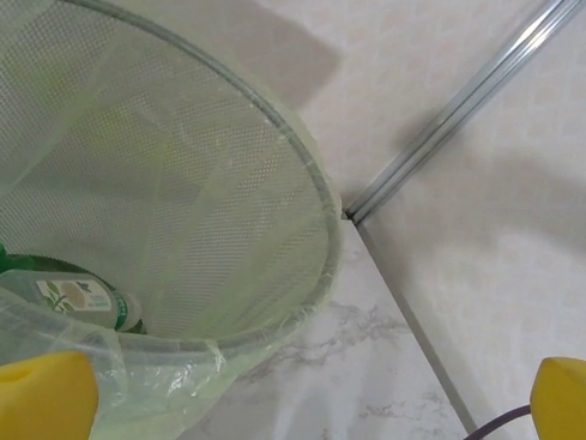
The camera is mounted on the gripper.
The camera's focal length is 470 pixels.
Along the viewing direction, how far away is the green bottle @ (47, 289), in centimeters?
38.1 cm
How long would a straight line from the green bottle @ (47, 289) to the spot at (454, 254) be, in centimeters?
63.2 cm
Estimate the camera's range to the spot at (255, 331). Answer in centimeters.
21.3 cm
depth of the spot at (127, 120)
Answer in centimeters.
38.3 cm
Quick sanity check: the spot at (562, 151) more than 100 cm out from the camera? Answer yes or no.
No
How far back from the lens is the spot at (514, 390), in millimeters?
702 mm
